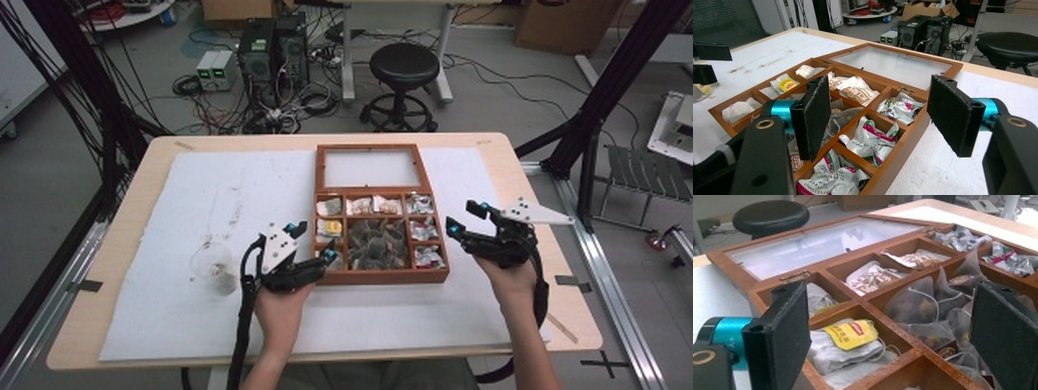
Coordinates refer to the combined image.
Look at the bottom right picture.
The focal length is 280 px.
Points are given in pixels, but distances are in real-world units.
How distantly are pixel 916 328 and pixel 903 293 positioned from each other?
45mm

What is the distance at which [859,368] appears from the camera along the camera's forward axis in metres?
0.17

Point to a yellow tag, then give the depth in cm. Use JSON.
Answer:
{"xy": [851, 336], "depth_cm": 18.4}

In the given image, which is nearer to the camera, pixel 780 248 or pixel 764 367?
pixel 764 367

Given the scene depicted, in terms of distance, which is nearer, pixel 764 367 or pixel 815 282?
pixel 764 367

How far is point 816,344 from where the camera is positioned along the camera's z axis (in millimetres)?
174

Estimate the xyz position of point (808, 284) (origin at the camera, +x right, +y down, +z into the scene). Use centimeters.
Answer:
(-4.9, -0.7, 24.3)

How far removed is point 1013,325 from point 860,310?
13.4cm

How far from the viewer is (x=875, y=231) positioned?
1.391ft

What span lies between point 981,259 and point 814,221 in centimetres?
220.5

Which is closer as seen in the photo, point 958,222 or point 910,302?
point 910,302

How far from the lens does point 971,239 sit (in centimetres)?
29.8

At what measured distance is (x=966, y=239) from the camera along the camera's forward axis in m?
0.30

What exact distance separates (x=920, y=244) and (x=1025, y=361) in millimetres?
247

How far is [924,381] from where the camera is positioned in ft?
0.56

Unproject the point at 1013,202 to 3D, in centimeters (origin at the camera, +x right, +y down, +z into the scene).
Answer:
(107.1, -65.7, 203.6)

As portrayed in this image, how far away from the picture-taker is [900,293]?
0.744 ft

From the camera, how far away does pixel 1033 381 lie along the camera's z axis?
0.238 feet
